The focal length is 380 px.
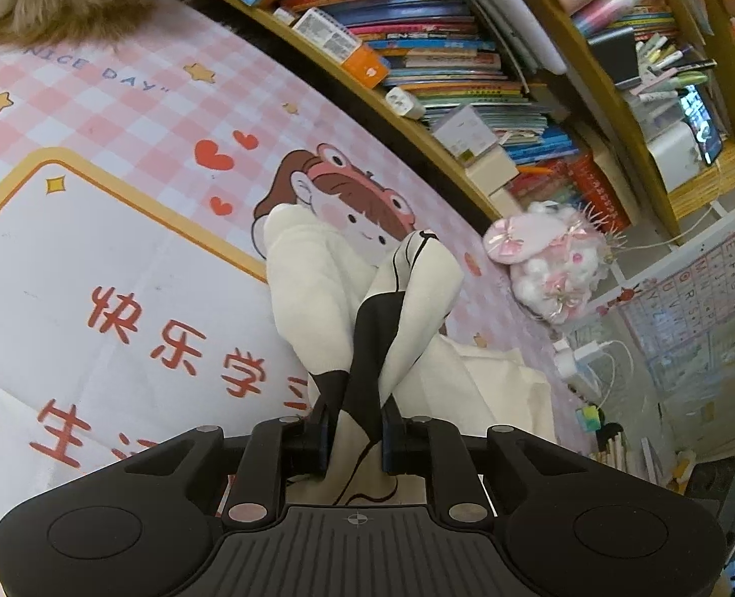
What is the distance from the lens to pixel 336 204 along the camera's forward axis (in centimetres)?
32.8

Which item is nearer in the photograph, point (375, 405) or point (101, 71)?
point (375, 405)

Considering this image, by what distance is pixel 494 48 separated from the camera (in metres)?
0.438

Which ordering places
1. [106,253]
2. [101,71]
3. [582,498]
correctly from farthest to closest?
1. [101,71]
2. [106,253]
3. [582,498]

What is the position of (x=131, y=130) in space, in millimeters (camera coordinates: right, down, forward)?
(-159, -117, 202)

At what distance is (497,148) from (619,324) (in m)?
0.958

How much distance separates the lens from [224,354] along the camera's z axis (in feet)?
0.599

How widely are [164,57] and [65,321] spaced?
0.274 meters

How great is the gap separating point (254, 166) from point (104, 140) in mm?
122

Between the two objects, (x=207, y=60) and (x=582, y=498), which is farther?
(x=207, y=60)

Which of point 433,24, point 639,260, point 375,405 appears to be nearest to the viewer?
point 375,405

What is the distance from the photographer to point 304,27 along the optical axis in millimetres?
399

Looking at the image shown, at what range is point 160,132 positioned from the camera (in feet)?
0.723

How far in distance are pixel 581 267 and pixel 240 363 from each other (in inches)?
20.88

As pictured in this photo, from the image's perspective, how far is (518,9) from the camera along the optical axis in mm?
323

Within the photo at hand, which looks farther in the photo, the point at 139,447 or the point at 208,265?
the point at 208,265

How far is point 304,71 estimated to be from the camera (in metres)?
0.451

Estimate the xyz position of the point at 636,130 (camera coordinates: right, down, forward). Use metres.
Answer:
(0.411, -0.260, 0.427)

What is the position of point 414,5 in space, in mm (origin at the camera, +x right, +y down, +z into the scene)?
(69, -415, 413)

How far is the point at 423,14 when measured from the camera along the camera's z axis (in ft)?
1.377

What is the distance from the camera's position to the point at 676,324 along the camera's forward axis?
112.3 cm

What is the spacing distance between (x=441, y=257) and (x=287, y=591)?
12.6cm

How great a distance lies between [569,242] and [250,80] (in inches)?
19.11
